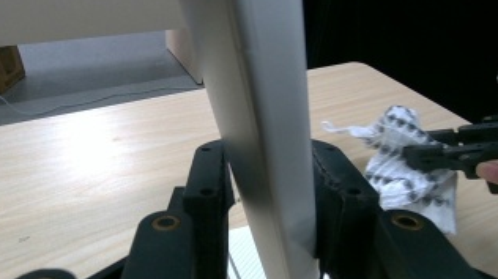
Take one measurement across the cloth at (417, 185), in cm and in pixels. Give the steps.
True size ≈ 13.6 cm
Endpoints: (373, 125), (452, 233)
Size in the image = √((452 - 373)² + (233 - 125)²) = 134 px
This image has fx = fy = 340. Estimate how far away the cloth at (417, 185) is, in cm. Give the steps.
Depth = focal length · true size / size in the image = 340 · 13.6 / 134 = 34.5 cm
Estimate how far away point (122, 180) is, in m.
0.38
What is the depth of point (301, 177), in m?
0.07
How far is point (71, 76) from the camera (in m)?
1.94
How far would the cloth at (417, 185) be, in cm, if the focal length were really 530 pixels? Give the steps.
Depth = focal length · true size / size in the image = 530 · 13.6 / 134 = 53.8 cm
